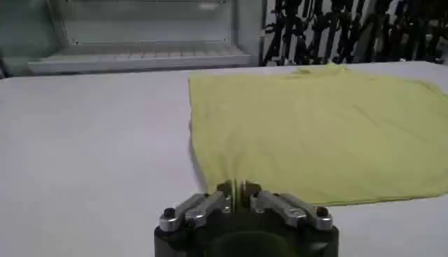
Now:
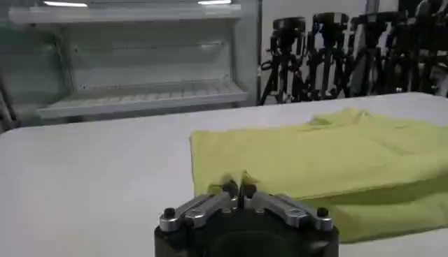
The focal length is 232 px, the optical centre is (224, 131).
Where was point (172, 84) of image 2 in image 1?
[170, 44]
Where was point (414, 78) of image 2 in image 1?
[419, 49]
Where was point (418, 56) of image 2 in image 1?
[427, 26]
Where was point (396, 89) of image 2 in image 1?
[400, 60]
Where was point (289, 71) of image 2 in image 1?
[293, 35]
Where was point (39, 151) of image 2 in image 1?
[36, 100]
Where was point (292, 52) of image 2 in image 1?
[298, 15]
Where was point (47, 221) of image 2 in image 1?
[52, 162]
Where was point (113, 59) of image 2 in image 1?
[107, 12]
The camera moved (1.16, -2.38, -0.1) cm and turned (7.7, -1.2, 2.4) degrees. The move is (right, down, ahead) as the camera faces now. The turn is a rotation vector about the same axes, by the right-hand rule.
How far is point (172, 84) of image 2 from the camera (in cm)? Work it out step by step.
In image 1: (170, 44)
Lens distortion: small
Without the rotation = (170, 44) rotated by (-7.7, 1.2, -2.4) degrees = (174, 80)
Shift in y = 80 - 84 = -4 px, too small to triangulate
Estimated depth ~ 130.9 cm
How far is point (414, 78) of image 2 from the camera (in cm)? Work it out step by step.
In image 1: (419, 49)
Lens distortion: small
Without the rotation = (419, 49) rotated by (-7.7, 1.2, -2.4) degrees = (417, 74)
Shift in y = 74 - 78 = -4 px, too small to triangulate
Estimated depth ~ 133.1 cm
